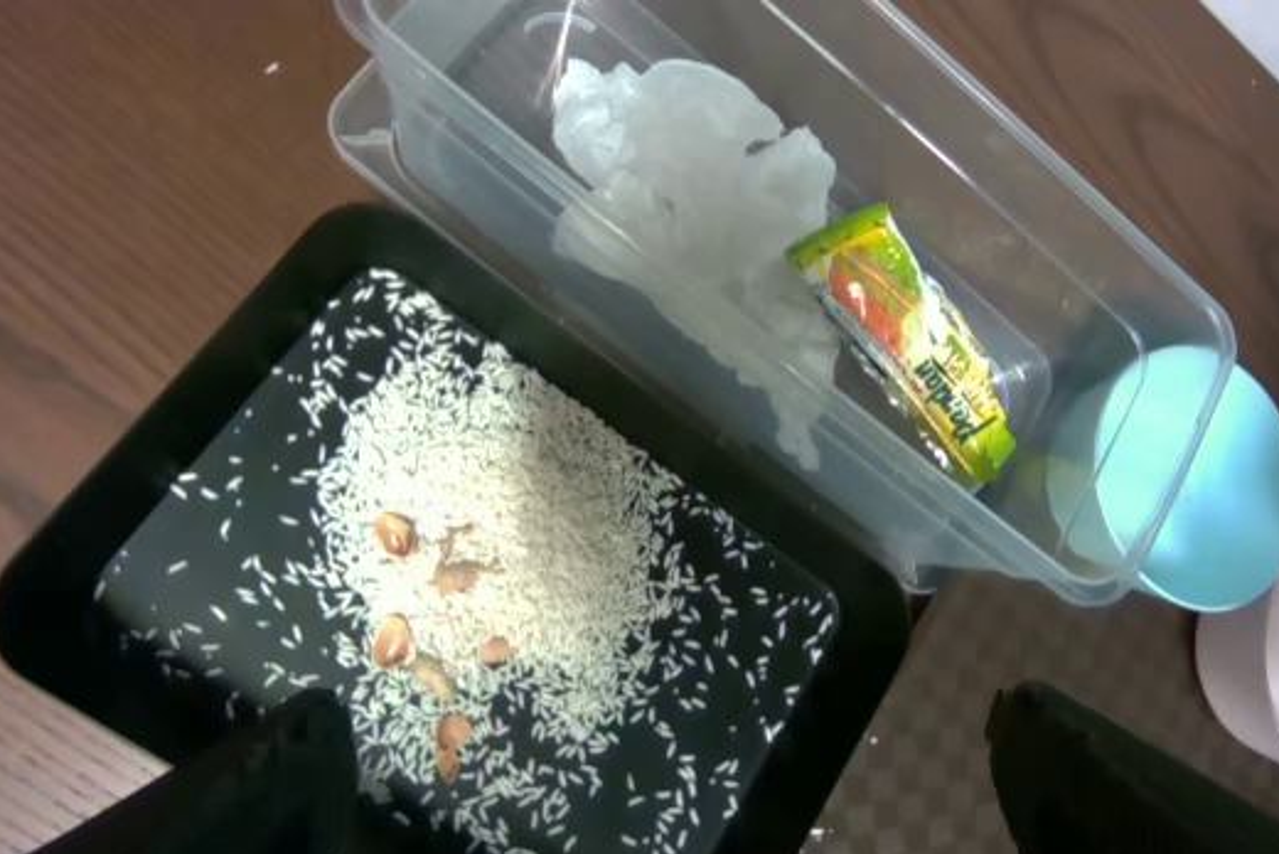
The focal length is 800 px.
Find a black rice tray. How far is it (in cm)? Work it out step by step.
Location: (665, 692)
Edges: (155, 406), (803, 835)
Size in pixels = √((803 - 155)² + (835 - 406)²) = 777 px
Physical size ≈ 28.5 cm
Depth = focal length · physical size / size in pixels = 800 · 28.5 / 777 = 29.3 cm
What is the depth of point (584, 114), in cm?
32.0
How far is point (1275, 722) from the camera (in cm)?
35.1
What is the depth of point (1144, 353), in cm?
32.7
